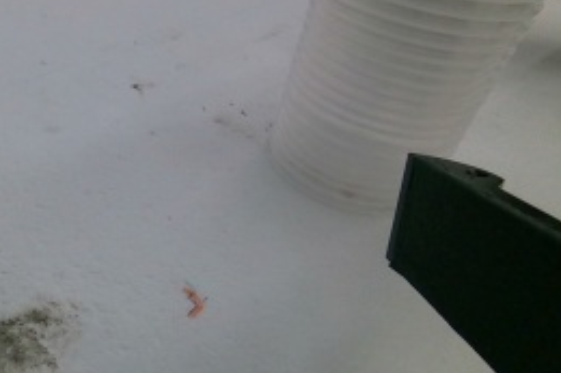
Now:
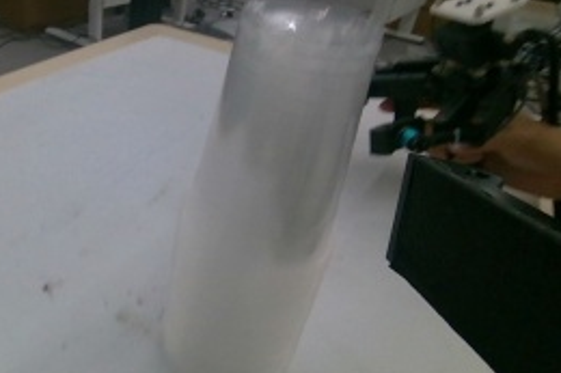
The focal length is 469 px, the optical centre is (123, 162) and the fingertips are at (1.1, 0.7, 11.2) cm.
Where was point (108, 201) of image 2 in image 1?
[211, 33]
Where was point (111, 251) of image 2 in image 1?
[212, 69]
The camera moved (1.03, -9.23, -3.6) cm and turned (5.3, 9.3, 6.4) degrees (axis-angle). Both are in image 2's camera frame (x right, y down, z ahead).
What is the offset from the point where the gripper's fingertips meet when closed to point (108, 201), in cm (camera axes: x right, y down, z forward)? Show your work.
Match in image 1: (211, 33)
Lens distortion: small
Without the rotation = (211, 33) rotated by (-5.3, -9.3, -6.4) degrees = (121, 76)
Shift in y = 76 − 201 = -125 px
Pixels from centre = 76 − 162 = -86 px
Depth = (focal length × move down − pixels from centre × move ahead) ÷ shift = (469 × (-9.23) − (-86) × (-3.6)) ÷ (-125) = (-4328.87 − 309.6) ÷ (-125) = -4638.47 ÷ (-125) = 37.1 cm
Right of the camera = (x − centre x) × depth ÷ focal length = (108 − 123) × 37.1 ÷ 469 = -1.2 cm
Down from the camera = (y − centre y) × depth ÷ focal length = (201 − 162) × 37.1 ÷ 469 = 3.1 cm
From the fingertips = (right, down, depth) − fingertips = (-1.2, 3.1, 37.1) − (1.1, 0.7, 11.2) = (-2.3, 2.4, 25.9) cm
Would closing now pinch that exact spot? no
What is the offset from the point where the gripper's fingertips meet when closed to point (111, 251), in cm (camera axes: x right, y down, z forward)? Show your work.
Match in image 1: (212, 69)
Lens distortion: small
Without the rotation = (212, 69) rotated by (-5.3, -9.3, -6.4) degrees = (126, 110)
Shift in y = 110 − 251 = -141 px
Pixels from centre = 110 − 162 = -52 px
Depth = (focal length × move down − pixels from centre × move ahead) ÷ shift = (469 × (-9.23) − (-52) × (-3.6)) ÷ (-141) = (-4328.87 − 187.2) ÷ (-141) = -4516.07 ÷ (-141) = 32.0 cm
Right of the camera = (x − centre x) × depth ÷ focal length = (111 − 123) × 32.0 ÷ 469 = -0.8 cm
Down from the camera = (y − centre y) × depth ÷ focal length = (251 − 162) × 32.0 ÷ 469 = 6.1 cm
From the fingertips = (right, down, depth) − fingertips = (-0.8, 6.1, 32.0) − (1.1, 0.7, 11.2) = (-1.9, 5.4, 20.8) cm
Would closing now pinch that exact spot? no
